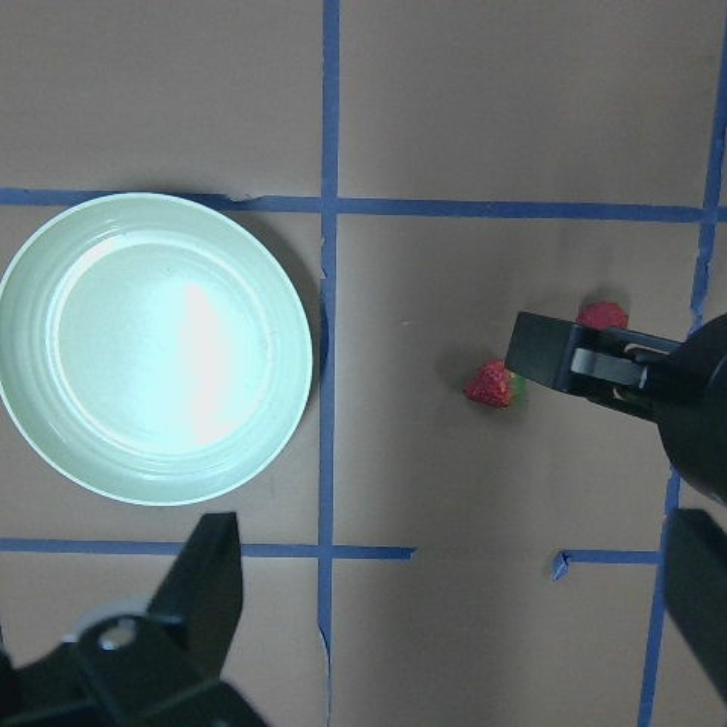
Camera view: the strawberry near column 494, row 386 left or right of the gripper? Right.
lateral delta fingertips to the plate near column 153, row 352
Give it in mm. 175 mm left.
Determine the axial distance between the fingertips and the plate near column 153, row 352. Give it in mm. About 290 mm.
